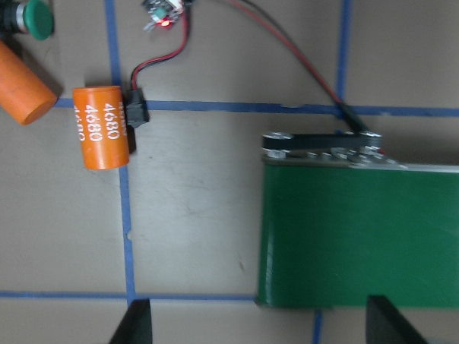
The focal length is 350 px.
Operator: With image rows numbered from the top starting at zero, is the row number of the orange cylinder at (16, 89) smaller than that of the green cap at (38, 17)?
Robot: no
Operator: After rotating the image 180 degrees, would the green cap at (38, 17) be shown higher than the orange cylinder at (16, 89)?
Robot: no
Operator: If this image is rotated 90 degrees counterclockwise, would the green cap at (38, 17) end up above or below the gripper?
Robot: below
Operator: If a hand at the photo's centre reaches for the green cap at (38, 17), does it go left or right?
Robot: left
